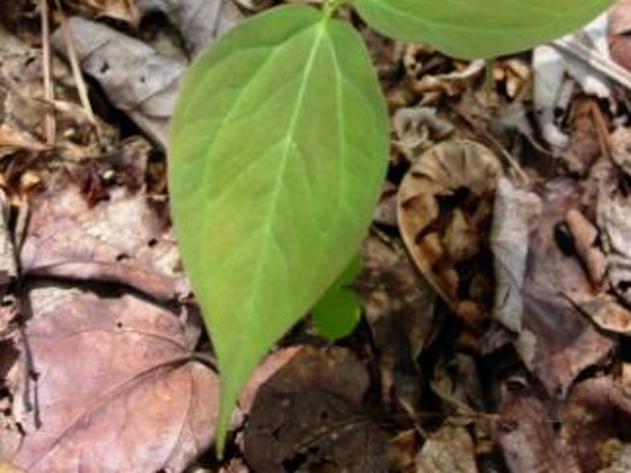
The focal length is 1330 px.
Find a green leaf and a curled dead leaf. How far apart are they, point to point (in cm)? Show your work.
Green leaf: at (272, 174), depth ≈ 31.1 cm
Curled dead leaf: at (452, 223), depth ≈ 42.0 cm
Offset across the image ≈ 5.6 cm
Depth offset = 42.0 - 31.1 = 10.9 cm
Total distance = √(offset across the image² + depth offset²) = √(5.6² + 10.9²) = 12.3 cm
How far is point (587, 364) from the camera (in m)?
0.408
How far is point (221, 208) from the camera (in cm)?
30.6
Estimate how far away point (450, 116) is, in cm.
43.9
